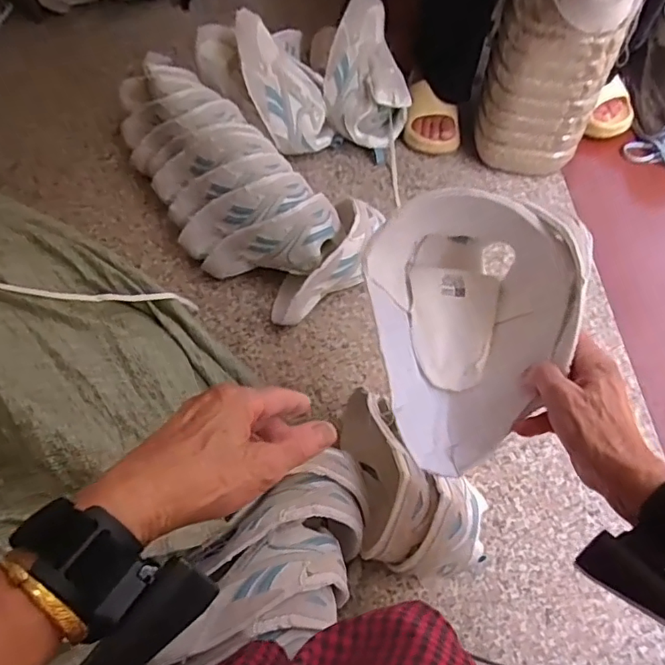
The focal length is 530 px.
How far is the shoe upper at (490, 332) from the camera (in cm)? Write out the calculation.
Edge pixels: (459, 187), (459, 477)
Real size: about 23.8 cm
Size in pixels = 477 - 187 = 290 px
Distance = focal length * real size / size in pixels = 530 * 23.8 / 290 = 43.5 cm
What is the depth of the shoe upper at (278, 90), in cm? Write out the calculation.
Edge pixels: (243, 8), (312, 152)
Real size: about 28.2 cm
Size in pixels = sqrt((312 - 243)^2 + (152 - 8)^2) = 160 px
Distance = focal length * real size / size in pixels = 530 * 28.2 / 160 = 93.4 cm
